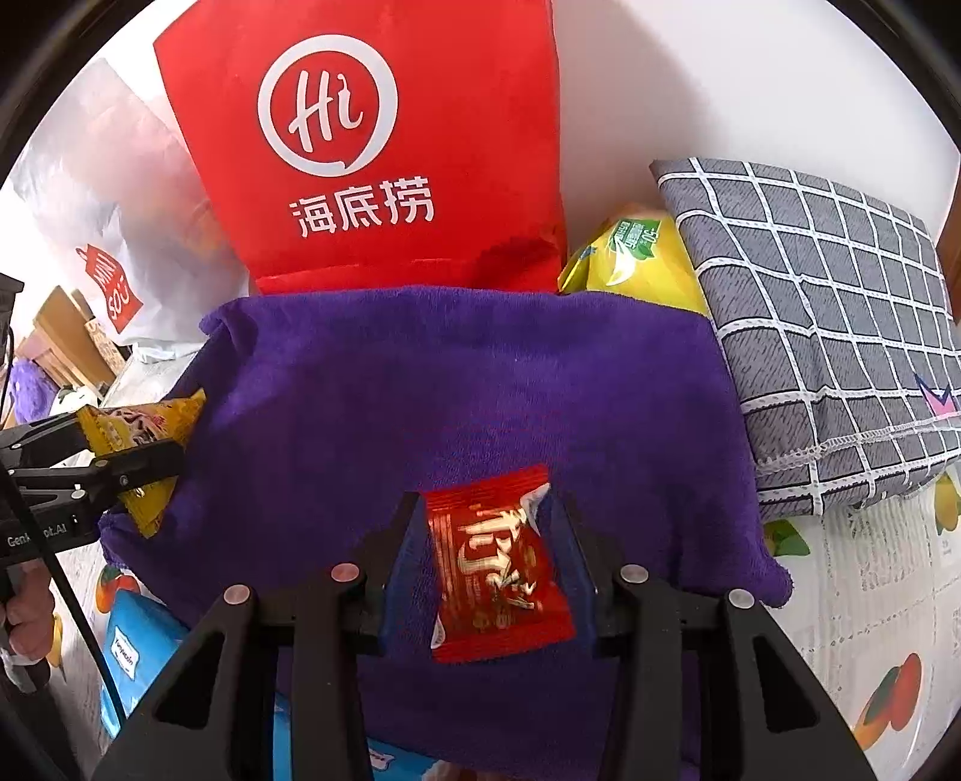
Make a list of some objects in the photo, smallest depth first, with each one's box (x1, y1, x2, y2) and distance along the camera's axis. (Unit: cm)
1. red snack packet: [425, 466, 575, 663]; 11.4 cm
2. yellow plastic package: [559, 205, 709, 316]; 18.8 cm
3. purple towel: [103, 288, 791, 781]; 20.2 cm

